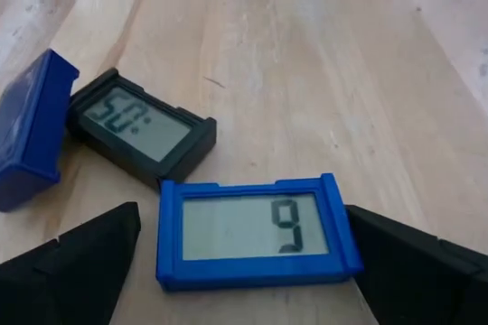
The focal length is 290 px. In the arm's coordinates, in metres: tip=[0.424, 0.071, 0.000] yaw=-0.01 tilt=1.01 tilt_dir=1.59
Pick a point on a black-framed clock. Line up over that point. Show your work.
Black-framed clock: at (142, 128)
Going straight down, the gripper lands at: (234, 211)
Error right in the image ≈ -0.037 m
Error up in the image ≈ 0.036 m
Image right, in the arm's axes = (cos(yaw), sin(yaw)) = (cos(-0.01), sin(-0.01)) = (1.000, -0.010)
Image up, in the arm's axes = (-sin(yaw), cos(yaw)) = (0.010, 1.000)
Move = error right × image right + error up × image up = -0.037 × (1.000, -0.010) + 0.036 × (0.010, 1.000) = (-0.037, 0.036) m
New position = tip + move = (0.424, 0.071) + (-0.037, 0.036) = (0.387, 0.107) m
Length of the move = √((-0.037)² + 0.036²) = 0.052 m
Already lined up (within 0.02 m)? 0.052 ≥ 0.02, so no
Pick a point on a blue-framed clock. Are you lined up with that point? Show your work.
Blue-framed clock: at (255, 228)
Going straight down, the gripper lands at: (234, 211)
Error right in the image ≈ 0.006 m
Error up in the image ≈ -0.010 m
Image right, in the arm's axes = (cos(yaw), sin(yaw)) = (cos(-0.01), sin(-0.01)) = (1.000, -0.010)
Image up, in the arm's axes = (-sin(yaw), cos(yaw)) = (0.010, 1.000)
Move = error right × image right + error up × image up = 0.006 × (1.000, -0.010) + (-0.010) × (0.010, 1.000) = (0.006, -0.010) m
New position = tip + move = (0.424, 0.071) + (0.006, -0.010) = (0.430, 0.061) m
Length of the move = √(0.006² + (-0.010)²) = 0.012 m
Lined up (within 0.02 m)? 0.012 < 0.02, so yes
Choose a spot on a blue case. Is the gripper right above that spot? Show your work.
Blue case: at (15, 131)
Going straight down, the gripper lands at: (234, 211)
Error right in the image ≈ -0.077 m
Error up in the image ≈ 0.019 m
Image right, in the arm's axes = (cos(yaw), sin(yaw)) = (cos(-0.01), sin(-0.01)) = (1.000, -0.010)
Image up, in the arm's axes = (-sin(yaw), cos(yaw)) = (0.010, 1.000)
Move = error right × image right + error up × image up = -0.077 × (1.000, -0.010) + 0.019 × (0.010, 1.000) = (-0.077, 0.020) m
New position = tip + move = (0.424, 0.071) + (-0.077, 0.020) = (0.347, 0.091) m
Length of the move = √((-0.077)² + 0.020²) = 0.080 m
Lined up (within 0.02 m)? 0.080 ≥ 0.02, so no
